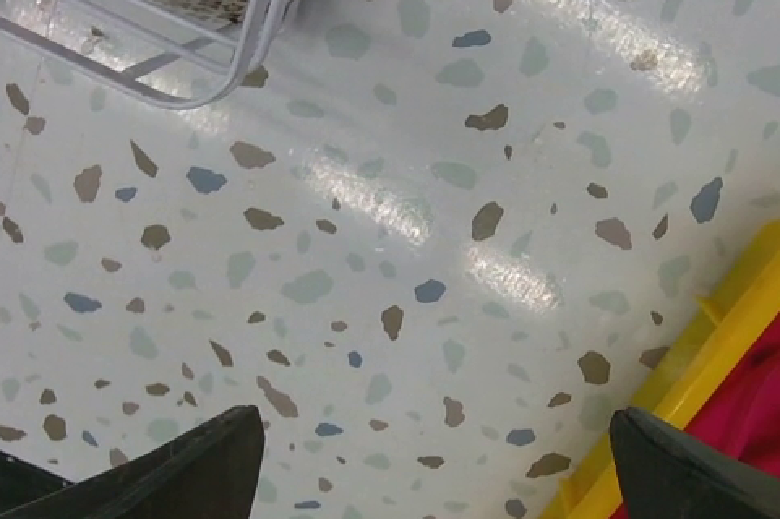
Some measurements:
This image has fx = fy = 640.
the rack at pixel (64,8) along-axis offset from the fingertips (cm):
21
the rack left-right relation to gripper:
left
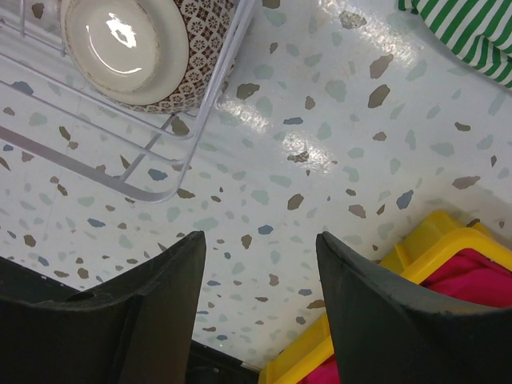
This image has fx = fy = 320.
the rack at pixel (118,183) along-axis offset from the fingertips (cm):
4
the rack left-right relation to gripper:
left
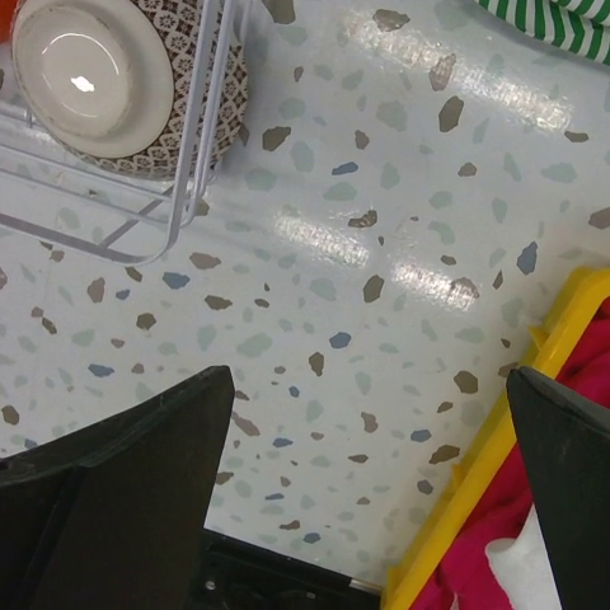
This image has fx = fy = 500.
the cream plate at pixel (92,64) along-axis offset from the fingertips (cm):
14
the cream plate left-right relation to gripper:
left
